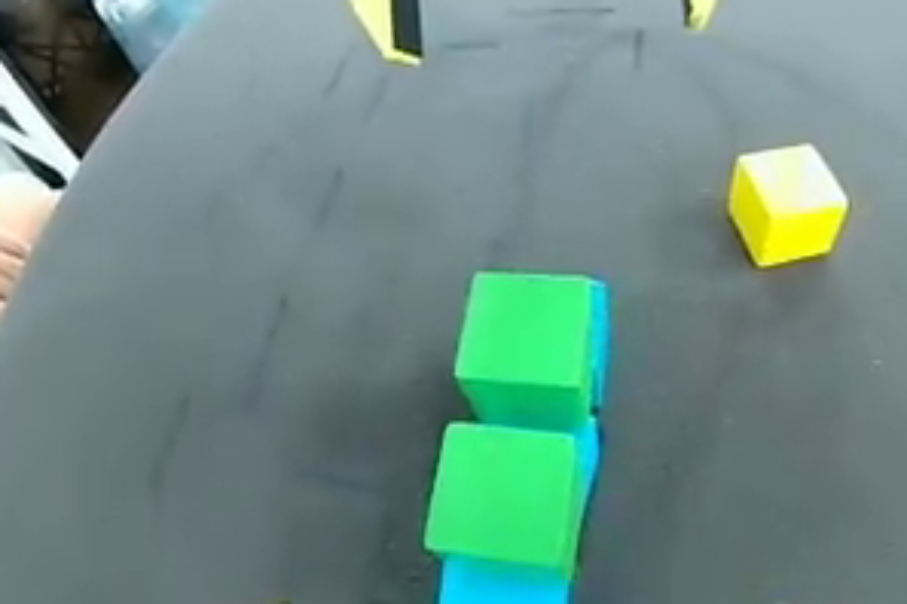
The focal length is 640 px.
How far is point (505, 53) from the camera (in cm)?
29.7
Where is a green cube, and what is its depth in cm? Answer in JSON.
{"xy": [511, 492], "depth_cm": 13.7}
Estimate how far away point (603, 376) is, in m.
0.206
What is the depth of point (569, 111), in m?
0.270
